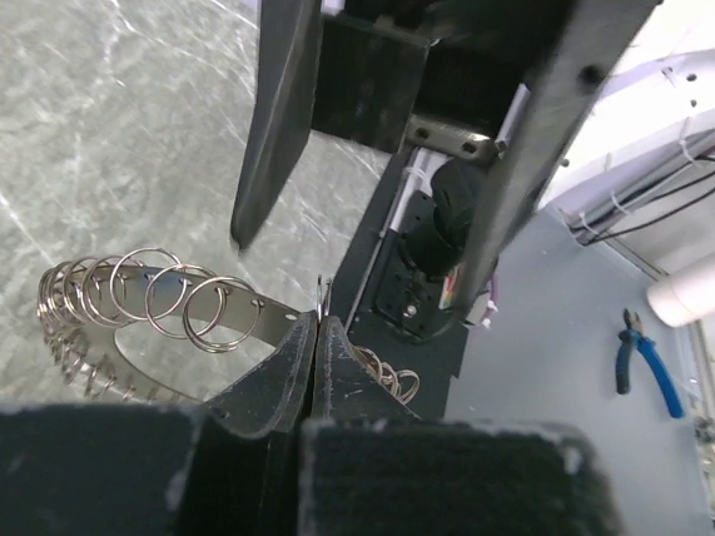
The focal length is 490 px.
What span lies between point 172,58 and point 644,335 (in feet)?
2.387

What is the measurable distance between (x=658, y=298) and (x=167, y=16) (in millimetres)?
794

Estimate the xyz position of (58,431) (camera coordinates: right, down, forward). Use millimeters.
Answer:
(-20, 11, 32)

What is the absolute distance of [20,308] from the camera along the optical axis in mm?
328

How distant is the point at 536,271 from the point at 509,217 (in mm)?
557

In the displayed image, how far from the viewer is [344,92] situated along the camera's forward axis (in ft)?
0.622

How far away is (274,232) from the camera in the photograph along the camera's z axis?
1.562 feet

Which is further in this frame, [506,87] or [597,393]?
[597,393]

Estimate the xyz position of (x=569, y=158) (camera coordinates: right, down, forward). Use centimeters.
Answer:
(17.9, -9.3, 41.9)

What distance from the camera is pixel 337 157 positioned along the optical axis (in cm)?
58.2

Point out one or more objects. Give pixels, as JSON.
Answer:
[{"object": "keyring", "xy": [132, 303]}]

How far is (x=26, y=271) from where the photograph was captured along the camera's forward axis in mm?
342

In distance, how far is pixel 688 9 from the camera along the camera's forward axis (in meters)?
0.285

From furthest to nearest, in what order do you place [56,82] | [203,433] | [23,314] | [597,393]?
1. [597,393]
2. [56,82]
3. [23,314]
4. [203,433]

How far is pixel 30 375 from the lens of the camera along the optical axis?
31.1 cm

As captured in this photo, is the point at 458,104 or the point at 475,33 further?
the point at 458,104

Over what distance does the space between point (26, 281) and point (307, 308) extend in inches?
8.72

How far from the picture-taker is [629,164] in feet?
2.310
